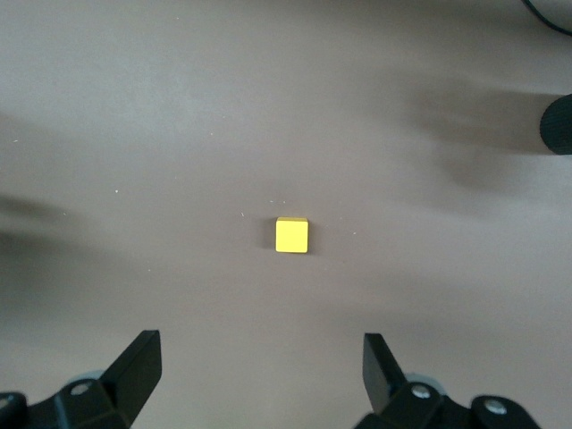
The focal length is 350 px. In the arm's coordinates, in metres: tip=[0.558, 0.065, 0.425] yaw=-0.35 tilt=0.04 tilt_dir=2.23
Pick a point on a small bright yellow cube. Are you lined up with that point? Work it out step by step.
Small bright yellow cube: at (290, 228)
Where the gripper would land: (286, 230)
Offset right in the picture ≈ 0.007 m
Offset up in the picture ≈ 0.005 m
Picture right, in the arm's axes = (cos(yaw), sin(yaw)) = (cos(-0.35), sin(-0.35)) = (0.939, -0.343)
Picture up, in the arm's axes = (-sin(yaw), cos(yaw)) = (0.343, 0.939)
Move = offset right · picture right + offset up · picture up = 0.007 · (0.939, -0.343) + 0.005 · (0.343, 0.939) = (0.008, 0.002) m
New position = tip + move = (0.558, 0.065) + (0.008, 0.002) = (0.566, 0.067) m
Length of the move = √(0.008² + 0.002²) = 0.008 m
Lined up (within 0.02 m)? 0.008 < 0.02, so yes
